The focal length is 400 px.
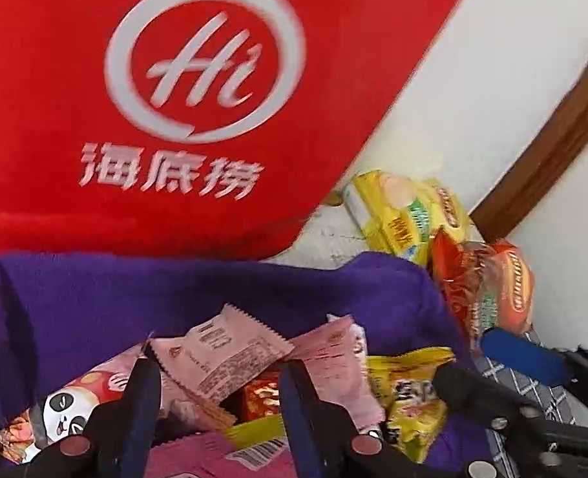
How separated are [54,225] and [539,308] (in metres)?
0.69

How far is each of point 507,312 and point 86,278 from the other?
379mm

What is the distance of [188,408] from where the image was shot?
155 mm

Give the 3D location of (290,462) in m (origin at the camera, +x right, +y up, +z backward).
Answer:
(0.002, -0.099, -0.157)

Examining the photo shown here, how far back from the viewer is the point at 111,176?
18.3cm

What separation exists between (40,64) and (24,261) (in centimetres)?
10.9

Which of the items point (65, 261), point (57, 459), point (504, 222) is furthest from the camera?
point (504, 222)

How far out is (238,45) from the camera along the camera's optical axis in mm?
149

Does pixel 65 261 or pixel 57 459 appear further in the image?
pixel 65 261

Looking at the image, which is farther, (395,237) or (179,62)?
(395,237)

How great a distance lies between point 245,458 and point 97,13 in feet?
0.61

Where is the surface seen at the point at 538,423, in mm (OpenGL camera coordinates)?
(93, -63, -114)

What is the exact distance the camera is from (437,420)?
0.23 meters

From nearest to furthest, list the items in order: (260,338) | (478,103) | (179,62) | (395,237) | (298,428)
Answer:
(298,428), (179,62), (260,338), (395,237), (478,103)

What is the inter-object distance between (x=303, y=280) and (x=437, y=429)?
14.0 centimetres

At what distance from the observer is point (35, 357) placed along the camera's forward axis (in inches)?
6.77

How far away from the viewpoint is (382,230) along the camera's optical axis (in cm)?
37.0

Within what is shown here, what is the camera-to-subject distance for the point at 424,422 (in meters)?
0.23

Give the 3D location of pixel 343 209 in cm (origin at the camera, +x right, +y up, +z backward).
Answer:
(5.2, 3.1, -41.3)

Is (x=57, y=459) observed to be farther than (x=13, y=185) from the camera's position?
No

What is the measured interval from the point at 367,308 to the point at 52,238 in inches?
8.99

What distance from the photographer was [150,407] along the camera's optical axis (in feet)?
0.31

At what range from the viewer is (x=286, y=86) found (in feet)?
0.57
